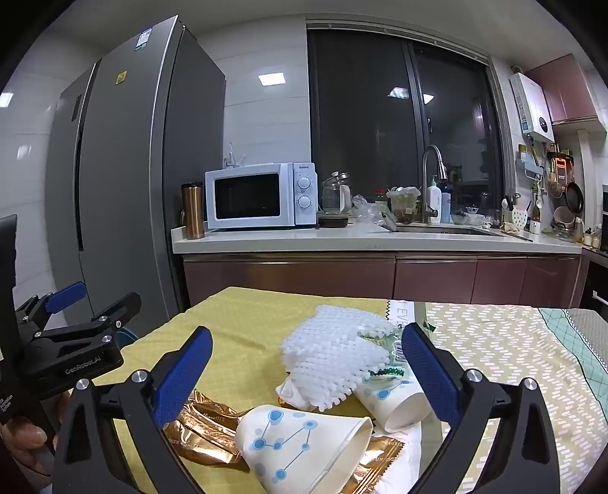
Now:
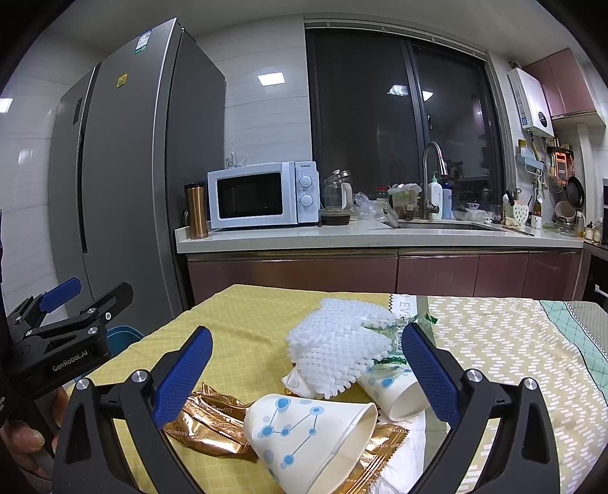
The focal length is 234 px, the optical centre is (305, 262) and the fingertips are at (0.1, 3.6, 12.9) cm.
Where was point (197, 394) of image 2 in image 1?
[189, 401]
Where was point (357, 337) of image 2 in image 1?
[354, 348]
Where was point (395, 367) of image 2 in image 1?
[392, 378]
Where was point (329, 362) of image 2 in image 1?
[324, 373]
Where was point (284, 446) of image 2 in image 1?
[276, 460]
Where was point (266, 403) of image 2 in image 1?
[258, 415]
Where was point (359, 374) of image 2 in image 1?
[355, 386]
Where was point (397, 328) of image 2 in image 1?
[394, 338]
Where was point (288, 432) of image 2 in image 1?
[281, 446]
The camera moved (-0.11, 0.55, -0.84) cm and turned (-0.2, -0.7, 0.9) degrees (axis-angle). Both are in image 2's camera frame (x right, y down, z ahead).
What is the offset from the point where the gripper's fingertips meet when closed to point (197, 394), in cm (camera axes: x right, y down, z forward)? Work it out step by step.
Match in image 1: (189, 401)
Lens distortion: too large to triangulate
Depth by eye ≈ 19.7 cm
Right of the camera ≈ -11.3 cm
Down from the camera ≈ 13.8 cm
From the fingertips = (right, down, depth) - fingertips = (-11.3, 13.8, 19.7) - (0.1, 3.6, 12.9) = (-11.4, 10.2, 6.8) cm
Would closing now pinch that exact spot? no
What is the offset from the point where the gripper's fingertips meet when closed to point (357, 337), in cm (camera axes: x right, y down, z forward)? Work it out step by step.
Match in image 1: (354, 348)
Lens distortion: small
With the camera's turn undone = (354, 348) rotated by (0.2, 0.7, -0.9) degrees = (358, 346)
Disparity in y = 346 - 337 = 9 px, too small to triangulate
Depth by eye ≈ 19.8 cm
Right of the camera ≈ 4.7 cm
Down from the camera ≈ 6.7 cm
From the fingertips = (right, down, depth) - fingertips = (4.7, 6.7, 19.8) - (0.1, 3.6, 12.9) = (4.6, 3.1, 6.9) cm
Would closing now pinch that exact spot? no
